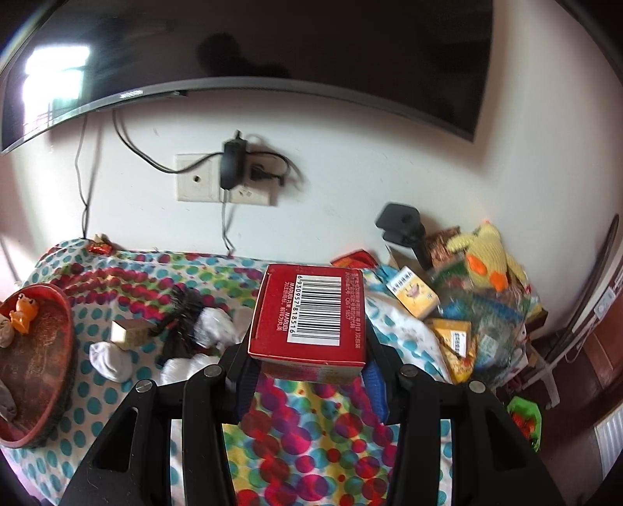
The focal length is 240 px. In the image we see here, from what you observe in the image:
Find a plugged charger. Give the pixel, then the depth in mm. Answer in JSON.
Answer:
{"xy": [232, 167], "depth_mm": 310}

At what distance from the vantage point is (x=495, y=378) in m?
0.317

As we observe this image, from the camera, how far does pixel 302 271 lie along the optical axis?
0.112 meters

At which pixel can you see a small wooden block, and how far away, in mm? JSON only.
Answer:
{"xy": [127, 333], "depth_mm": 217}

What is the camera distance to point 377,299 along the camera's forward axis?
0.377 metres

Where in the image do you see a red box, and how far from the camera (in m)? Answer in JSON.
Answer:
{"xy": [310, 315], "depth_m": 0.098}

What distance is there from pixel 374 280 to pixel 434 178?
0.776 feet

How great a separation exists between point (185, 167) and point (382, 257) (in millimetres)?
424

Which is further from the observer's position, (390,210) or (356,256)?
(356,256)

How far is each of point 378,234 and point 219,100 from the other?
37.9 cm

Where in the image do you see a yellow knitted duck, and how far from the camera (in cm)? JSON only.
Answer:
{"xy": [487, 253], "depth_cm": 35.7}

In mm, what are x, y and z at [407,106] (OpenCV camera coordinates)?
(122, -198, 236)

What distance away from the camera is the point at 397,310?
0.365 m

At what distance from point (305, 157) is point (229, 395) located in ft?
1.203

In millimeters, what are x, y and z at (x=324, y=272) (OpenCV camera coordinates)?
(6, 4, 112)

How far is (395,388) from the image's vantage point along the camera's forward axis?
2.77 inches

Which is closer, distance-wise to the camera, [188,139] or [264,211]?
[188,139]

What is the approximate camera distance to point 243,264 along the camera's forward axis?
44.8 cm

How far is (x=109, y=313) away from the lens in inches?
10.89

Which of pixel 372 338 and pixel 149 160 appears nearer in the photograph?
pixel 372 338

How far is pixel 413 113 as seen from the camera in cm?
24.2
